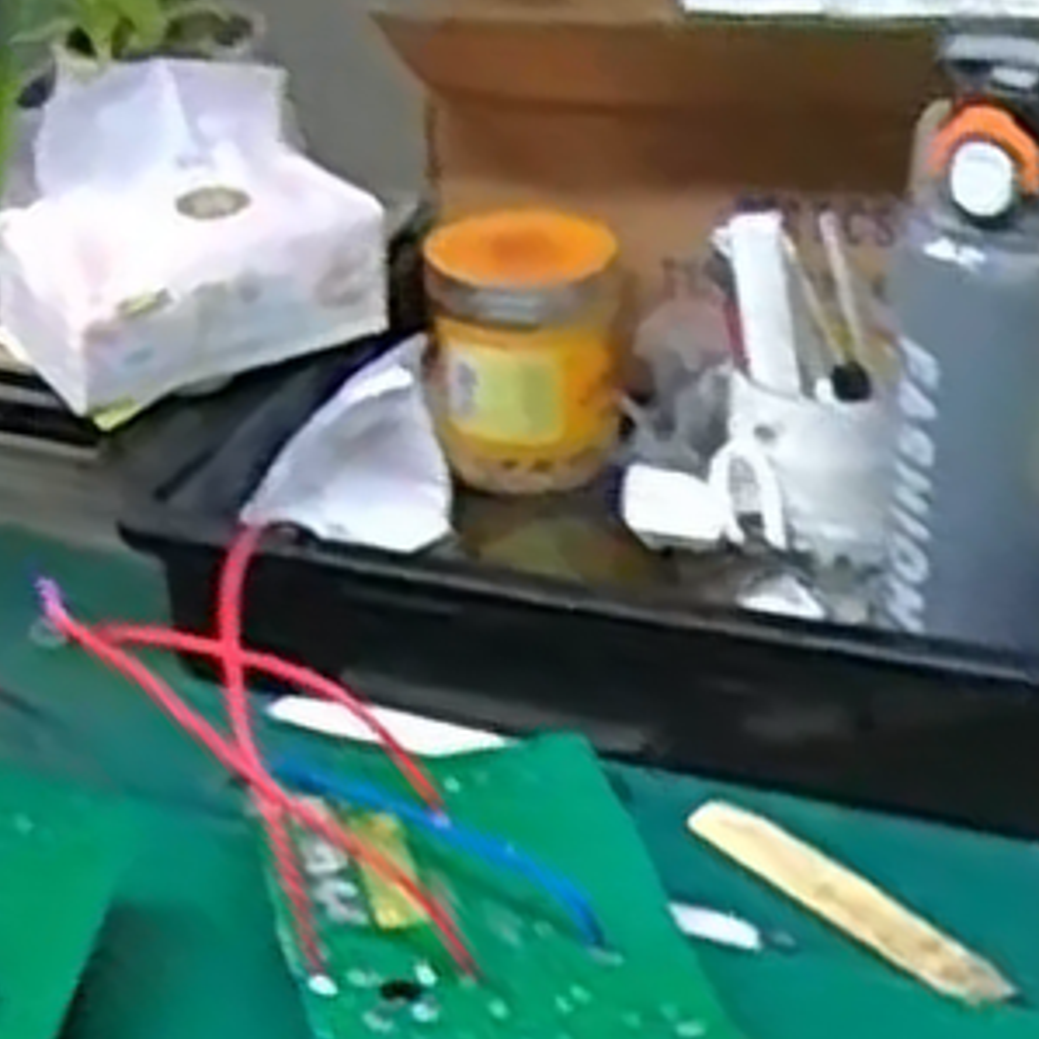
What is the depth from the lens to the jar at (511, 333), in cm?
104.2
